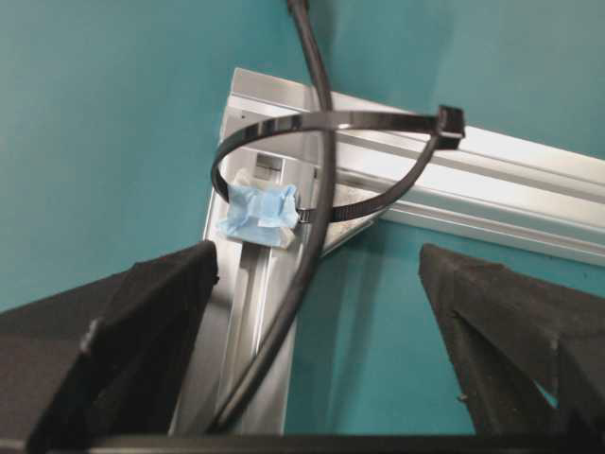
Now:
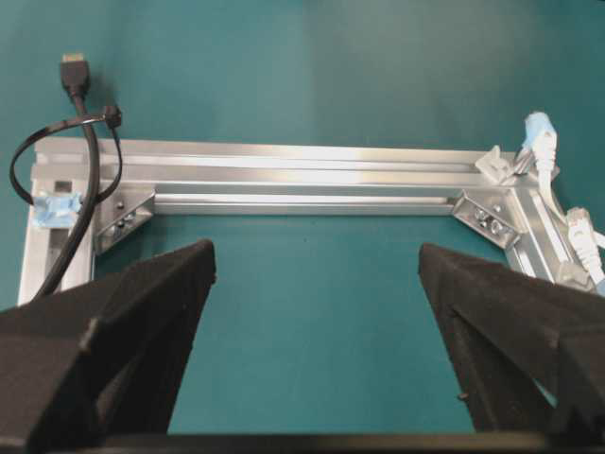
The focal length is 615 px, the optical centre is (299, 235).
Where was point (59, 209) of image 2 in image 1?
[263, 214]
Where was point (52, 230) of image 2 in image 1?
[245, 244]
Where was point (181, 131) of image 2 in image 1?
[421, 84]
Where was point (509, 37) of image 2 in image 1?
out of view
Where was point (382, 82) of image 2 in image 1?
out of view
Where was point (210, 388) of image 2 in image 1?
out of view
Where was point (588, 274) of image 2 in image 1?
out of view
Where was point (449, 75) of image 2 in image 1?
out of view
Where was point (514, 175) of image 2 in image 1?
out of view
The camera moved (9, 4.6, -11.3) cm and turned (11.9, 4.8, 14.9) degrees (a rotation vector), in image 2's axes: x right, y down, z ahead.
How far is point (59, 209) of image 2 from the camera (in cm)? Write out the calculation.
Same point in image 1: (263, 214)
Lens distortion: small
Corrected for the turn = (263, 214) rotated by (-11.9, -4.8, -14.9) degrees = (223, 359)
Disparity in x = 223 - 59 = 164 px
Pixels from centre = 223 - 299 = -76 px
Depth = (focal length * move right - pixels from centre * move ahead) / disparity = (615 * 9 - (-76) * (-11.3)) / 164 = (5535 - 858.8) / 164 = 4676.2 / 164 = 28.5 cm
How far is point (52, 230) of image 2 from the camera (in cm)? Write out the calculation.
Same point in image 1: (245, 244)
Lens distortion: small
Corrected for the turn = (245, 244) rotated by (-11.9, -4.8, -14.9) degrees = (212, 395)
Disparity in y = 395 - 230 = 165 px
Pixels from centre = 395 - 235 = 160 px
Depth = (focal length * move down - pixels from centre * move ahead) / disparity = (615 * 4.6 - 160 * (-11.3)) / 165 = (2829 - (-1808)) / 165 = 4637 / 165 = 28.1 cm
